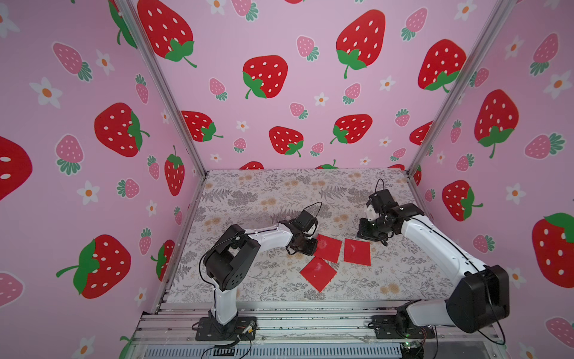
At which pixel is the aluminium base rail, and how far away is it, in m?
(285, 329), 0.764 m
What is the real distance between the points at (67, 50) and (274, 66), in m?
0.59
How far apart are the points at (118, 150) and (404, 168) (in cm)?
132.5
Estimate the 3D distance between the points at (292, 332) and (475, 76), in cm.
116.7
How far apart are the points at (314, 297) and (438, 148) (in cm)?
90.8
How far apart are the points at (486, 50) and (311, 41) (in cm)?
62.3
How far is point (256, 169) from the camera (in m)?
1.25
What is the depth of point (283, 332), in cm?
75.4
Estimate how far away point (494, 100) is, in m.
0.74
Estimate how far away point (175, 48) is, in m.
0.80
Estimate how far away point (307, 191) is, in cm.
116.4
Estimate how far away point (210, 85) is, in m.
0.91
